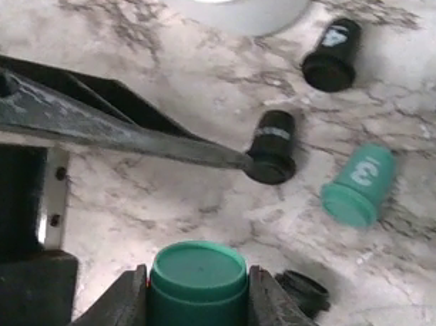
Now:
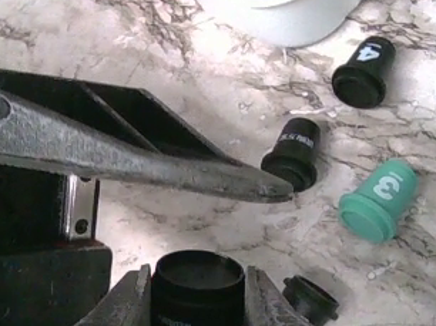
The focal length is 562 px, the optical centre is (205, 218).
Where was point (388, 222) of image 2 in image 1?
[369, 208]
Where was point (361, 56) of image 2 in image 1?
[327, 40]
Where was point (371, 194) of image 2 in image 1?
[349, 182]
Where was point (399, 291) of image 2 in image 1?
[388, 273]
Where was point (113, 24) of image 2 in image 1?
[80, 30]
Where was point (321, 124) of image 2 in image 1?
[295, 113]
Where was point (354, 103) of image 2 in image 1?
[325, 88]
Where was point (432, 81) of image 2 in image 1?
[402, 57]
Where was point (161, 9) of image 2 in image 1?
[126, 9]
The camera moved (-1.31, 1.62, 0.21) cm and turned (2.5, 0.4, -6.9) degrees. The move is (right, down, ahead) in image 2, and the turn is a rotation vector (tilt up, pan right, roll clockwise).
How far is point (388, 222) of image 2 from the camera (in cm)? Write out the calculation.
In image 1: (369, 208)
Lens distortion: small
Without the rotation = (369, 208) rotated by (-2.5, -0.4, 6.9) degrees = (363, 252)
Shift in y = 252 - 222 = 30 px
Pixels from centre = 252 - 218 = 34 px
Depth = (focal length * move down - pixels from centre * move ahead) / shift = (562 * 1.62 - 34 * 0.21) / 30 = (910.44 - 7.14) / 30 = 903.3 / 30 = 30.1 cm
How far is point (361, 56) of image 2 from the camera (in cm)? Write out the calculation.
In image 1: (327, 40)
Lens distortion: small
Without the rotation = (327, 40) rotated by (-2.5, -0.4, 6.9) degrees = (340, 82)
Shift in y = 82 - 56 = 26 px
Pixels from centre = 82 - 218 = -136 px
Depth = (focal length * move down - pixels from centre * move ahead) / shift = (562 * 1.62 - (-136) * 0.21) / 26 = (910.44 - (-28.56)) / 26 = 939 / 26 = 36.1 cm
